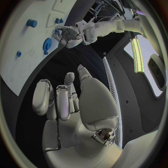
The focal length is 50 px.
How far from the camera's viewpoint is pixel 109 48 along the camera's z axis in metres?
2.458

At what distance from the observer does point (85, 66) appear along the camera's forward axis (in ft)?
4.120

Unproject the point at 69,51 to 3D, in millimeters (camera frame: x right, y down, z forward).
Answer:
(-371, -676, 1086)

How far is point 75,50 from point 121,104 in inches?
74.84

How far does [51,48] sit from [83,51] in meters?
1.502

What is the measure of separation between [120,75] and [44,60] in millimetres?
2067

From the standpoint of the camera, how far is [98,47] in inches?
99.72

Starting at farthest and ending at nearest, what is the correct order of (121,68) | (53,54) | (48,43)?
1. (121,68)
2. (53,54)
3. (48,43)

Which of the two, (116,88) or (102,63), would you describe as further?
(102,63)

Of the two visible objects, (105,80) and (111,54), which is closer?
(105,80)

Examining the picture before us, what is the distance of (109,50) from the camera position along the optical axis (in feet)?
8.367

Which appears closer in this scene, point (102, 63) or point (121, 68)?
point (121, 68)

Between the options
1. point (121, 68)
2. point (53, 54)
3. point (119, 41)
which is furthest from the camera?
point (119, 41)

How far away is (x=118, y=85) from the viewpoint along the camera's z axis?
1.420 m

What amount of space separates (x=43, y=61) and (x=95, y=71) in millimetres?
1482

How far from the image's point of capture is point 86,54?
161.2cm

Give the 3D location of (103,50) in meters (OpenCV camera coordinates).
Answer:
(1.246, -1.726, 2.596)

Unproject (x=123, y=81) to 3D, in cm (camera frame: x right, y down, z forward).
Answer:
(135.3, -5.8, 129.9)

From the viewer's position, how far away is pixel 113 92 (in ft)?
4.980

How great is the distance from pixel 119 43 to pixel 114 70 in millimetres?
1591

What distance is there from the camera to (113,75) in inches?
69.74

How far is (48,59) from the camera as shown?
0.976ft

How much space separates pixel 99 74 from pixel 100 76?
82mm
